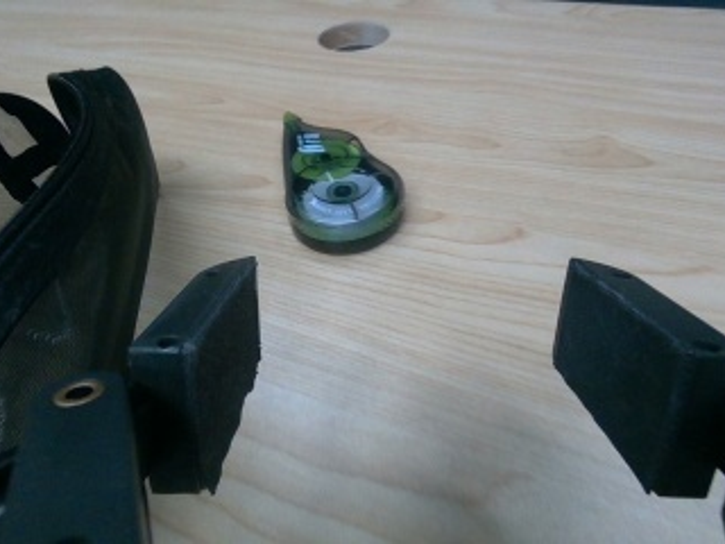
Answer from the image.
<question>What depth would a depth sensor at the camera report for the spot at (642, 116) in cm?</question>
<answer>24.6cm</answer>
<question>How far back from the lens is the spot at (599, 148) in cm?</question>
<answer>23.1cm</answer>
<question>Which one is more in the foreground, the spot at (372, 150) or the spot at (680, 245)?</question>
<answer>The spot at (680, 245)</answer>
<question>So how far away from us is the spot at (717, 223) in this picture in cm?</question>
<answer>19.3cm</answer>
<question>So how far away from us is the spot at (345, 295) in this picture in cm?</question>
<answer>18.2cm</answer>
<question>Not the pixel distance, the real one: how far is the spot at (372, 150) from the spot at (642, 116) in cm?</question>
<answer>13.7cm</answer>
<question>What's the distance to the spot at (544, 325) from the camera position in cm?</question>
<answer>16.7cm</answer>
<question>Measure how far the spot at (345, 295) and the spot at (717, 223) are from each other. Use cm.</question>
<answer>14.9cm</answer>
